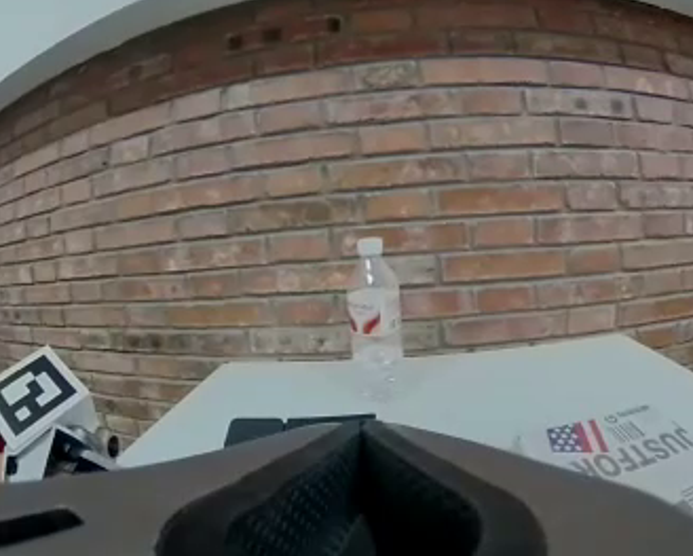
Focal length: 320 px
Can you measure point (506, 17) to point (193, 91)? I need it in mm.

622

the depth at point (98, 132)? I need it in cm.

59.2

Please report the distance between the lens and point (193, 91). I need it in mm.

551

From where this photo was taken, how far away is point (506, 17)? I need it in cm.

45.4

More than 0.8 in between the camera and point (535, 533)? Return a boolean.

true

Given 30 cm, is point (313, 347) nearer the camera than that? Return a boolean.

false

